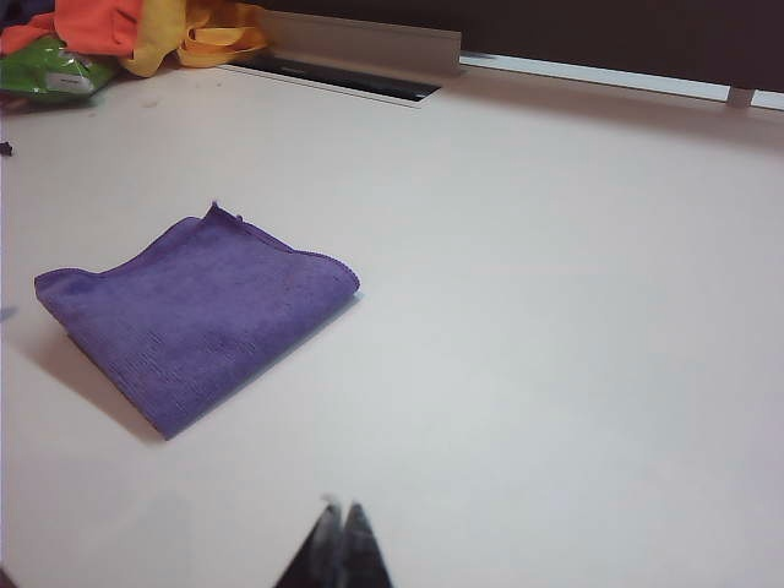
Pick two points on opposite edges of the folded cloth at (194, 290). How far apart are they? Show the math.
Physical size ≈ 15.5 cm
Edges: (95, 364), (269, 235)
Apparent size = √((269 − 95)² + (364 − 235)²) = 217 px
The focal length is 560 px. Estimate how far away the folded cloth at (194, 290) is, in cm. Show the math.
Depth = focal length × physical size / apparent size = 560 × 15.5 / 217 = 40.0 cm
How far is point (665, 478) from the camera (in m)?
0.268
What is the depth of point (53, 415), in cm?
32.6
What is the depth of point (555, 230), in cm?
43.7
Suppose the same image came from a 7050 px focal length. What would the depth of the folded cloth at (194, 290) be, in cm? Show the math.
Depth = focal length × physical size / apparent size = 7050 × 15.5 / 217 = 503.6 cm
